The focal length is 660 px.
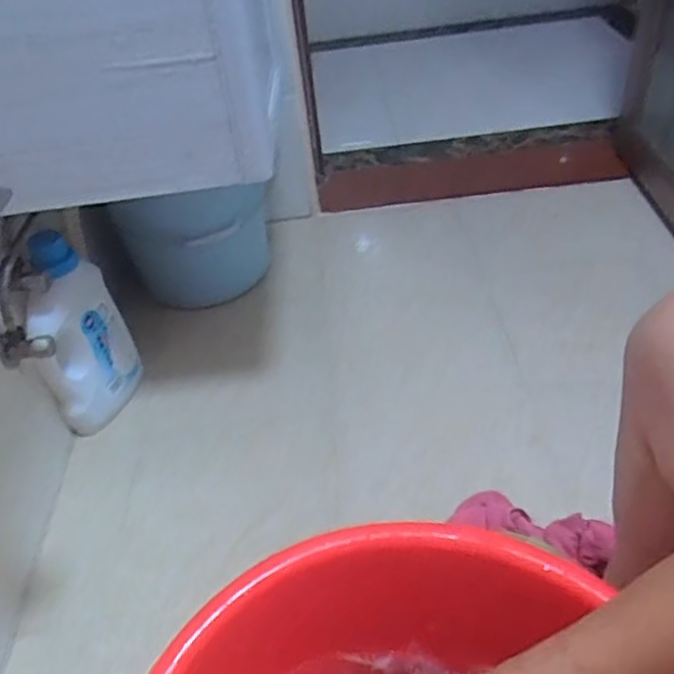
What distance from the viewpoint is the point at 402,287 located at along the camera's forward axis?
1.175m

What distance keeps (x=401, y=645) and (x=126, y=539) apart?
1.496 ft

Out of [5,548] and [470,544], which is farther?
[5,548]

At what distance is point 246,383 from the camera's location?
108.8 cm

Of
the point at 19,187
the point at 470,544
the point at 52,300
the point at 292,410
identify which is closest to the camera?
the point at 470,544

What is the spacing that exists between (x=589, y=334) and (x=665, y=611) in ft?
2.660

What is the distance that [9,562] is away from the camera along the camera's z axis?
0.810 m

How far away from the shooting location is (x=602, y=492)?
2.977 ft

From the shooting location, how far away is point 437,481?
95.2 centimetres

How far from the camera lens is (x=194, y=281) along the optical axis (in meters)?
1.272

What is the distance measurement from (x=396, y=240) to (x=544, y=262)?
287 millimetres

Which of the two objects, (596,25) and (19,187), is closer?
(19,187)

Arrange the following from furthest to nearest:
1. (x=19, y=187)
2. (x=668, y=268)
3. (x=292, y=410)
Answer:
(x=668, y=268), (x=292, y=410), (x=19, y=187)

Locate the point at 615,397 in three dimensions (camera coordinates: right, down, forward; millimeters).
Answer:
(425, 93, 1009)

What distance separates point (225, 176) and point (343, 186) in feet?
3.041

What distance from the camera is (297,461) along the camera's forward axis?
97.1 centimetres

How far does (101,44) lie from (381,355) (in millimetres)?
604

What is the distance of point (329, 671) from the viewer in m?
0.531

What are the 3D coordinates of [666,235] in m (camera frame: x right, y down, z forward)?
(0.674, -0.208, 1.354)

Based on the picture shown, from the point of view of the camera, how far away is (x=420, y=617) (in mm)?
521

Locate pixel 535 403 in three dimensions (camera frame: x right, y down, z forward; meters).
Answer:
(0.302, 0.102, 1.007)

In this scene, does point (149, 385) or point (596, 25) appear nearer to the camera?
point (149, 385)
